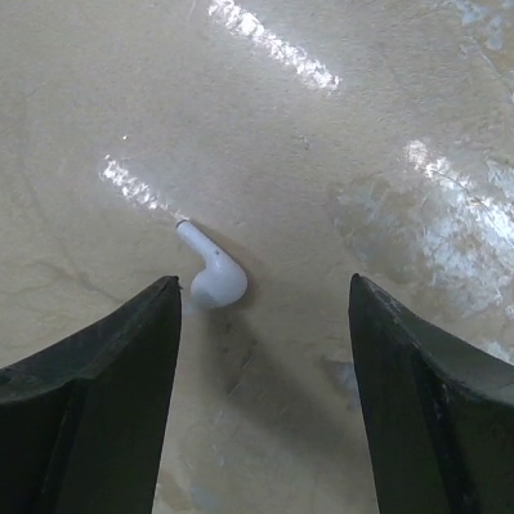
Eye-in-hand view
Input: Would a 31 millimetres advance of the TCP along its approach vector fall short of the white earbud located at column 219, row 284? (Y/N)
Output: N
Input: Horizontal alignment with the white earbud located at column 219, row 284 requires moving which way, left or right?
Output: left
